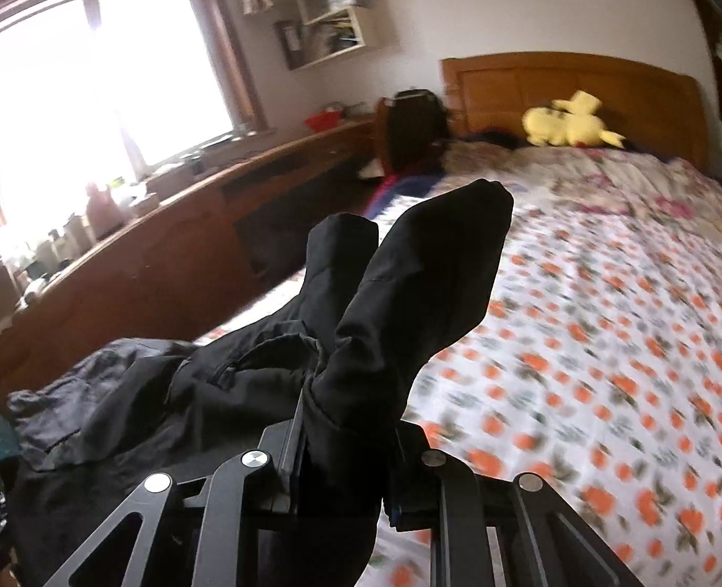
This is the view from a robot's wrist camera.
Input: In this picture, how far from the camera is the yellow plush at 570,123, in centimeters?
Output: 105.3 cm
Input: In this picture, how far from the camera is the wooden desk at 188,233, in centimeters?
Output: 98.1 cm
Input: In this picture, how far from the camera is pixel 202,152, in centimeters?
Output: 132.4 cm
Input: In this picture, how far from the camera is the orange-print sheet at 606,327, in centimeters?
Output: 38.2 cm
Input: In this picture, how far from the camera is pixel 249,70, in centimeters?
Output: 143.6 cm
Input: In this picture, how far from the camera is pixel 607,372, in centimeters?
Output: 32.1 cm
